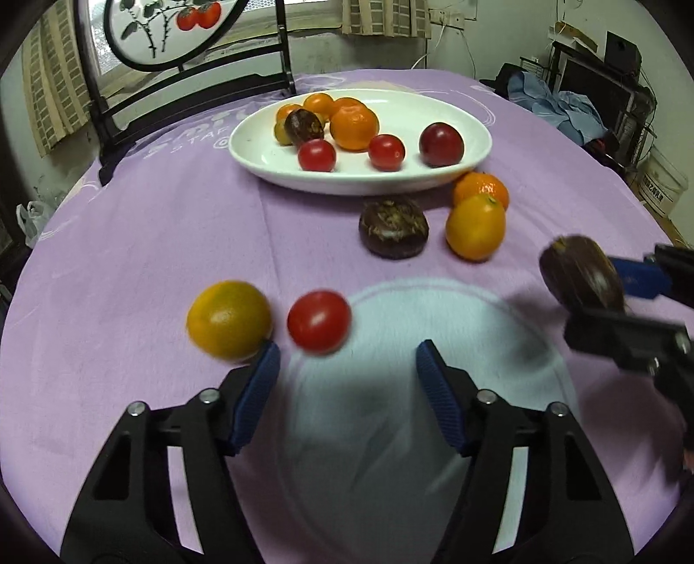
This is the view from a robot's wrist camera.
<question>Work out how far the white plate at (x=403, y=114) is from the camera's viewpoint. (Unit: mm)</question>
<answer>285 millimeters</answer>
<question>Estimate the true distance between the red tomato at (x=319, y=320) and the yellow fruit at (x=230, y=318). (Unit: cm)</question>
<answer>3.8 centimeters</answer>
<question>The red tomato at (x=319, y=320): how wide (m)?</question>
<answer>0.028 meters</answer>
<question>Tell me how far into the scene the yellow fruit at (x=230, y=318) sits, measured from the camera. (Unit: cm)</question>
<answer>10.3 centimeters</answer>
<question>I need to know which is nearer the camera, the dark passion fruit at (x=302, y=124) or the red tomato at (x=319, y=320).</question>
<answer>the red tomato</answer>
